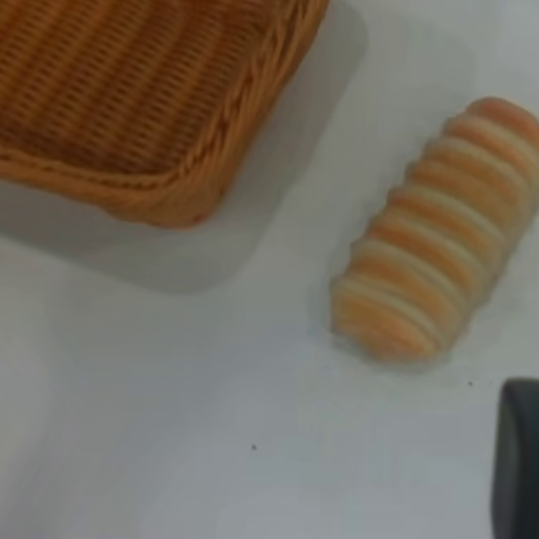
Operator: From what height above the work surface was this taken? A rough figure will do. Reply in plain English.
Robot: It's 0.45 m up.
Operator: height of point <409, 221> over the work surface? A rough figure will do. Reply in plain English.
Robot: Its height is 0.04 m.
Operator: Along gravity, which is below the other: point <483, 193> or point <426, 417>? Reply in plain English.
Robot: It's point <426, 417>.
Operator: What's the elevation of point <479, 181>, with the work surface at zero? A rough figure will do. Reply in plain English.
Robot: Its height is 0.04 m.
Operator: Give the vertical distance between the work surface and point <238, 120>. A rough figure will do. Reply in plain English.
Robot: Its height is 0.09 m.
